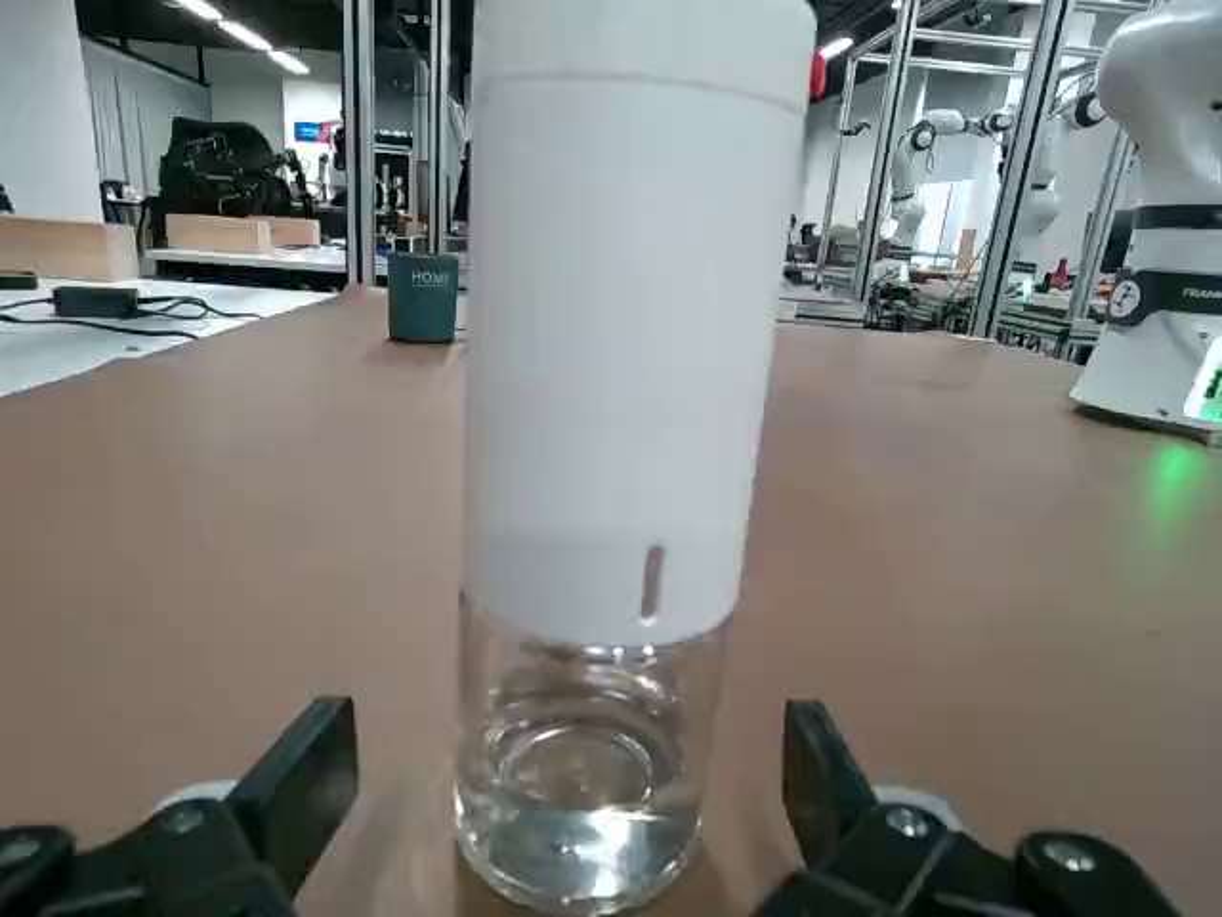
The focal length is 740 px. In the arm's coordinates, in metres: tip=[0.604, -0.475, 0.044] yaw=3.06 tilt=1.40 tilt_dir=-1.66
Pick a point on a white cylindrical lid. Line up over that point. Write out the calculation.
White cylindrical lid: pixel (634, 167)
Going straight down, the gripper lands at: (565, 890)
Offset right in the image ≈ 0.005 m
Offset up in the image ≈ -0.011 m (measured parallel to the ground, though from here the point appears above the landing spot)
Image right, in the arm's axes = (cos(yaw), sin(yaw)) = (cos(3.06), sin(3.06)) = (-0.997, 0.082)
Image up, in the arm's axes = (-sin(yaw), cos(yaw)) = (-0.082, -0.997)
Move = offset right × image right + offset up × image up = 0.005 × (-0.997, 0.082) + (-0.011) × (-0.082, -0.997) = (-0.004, 0.011) m
Goal = tip + move = (0.604, -0.475) + (-0.004, 0.011) = (0.600, -0.464) m
Length of the move = √((-0.004)² + 0.011²) = 0.012 m
Lined up to begin with (within 0.02 m)? 0.012 < 0.02, so yes
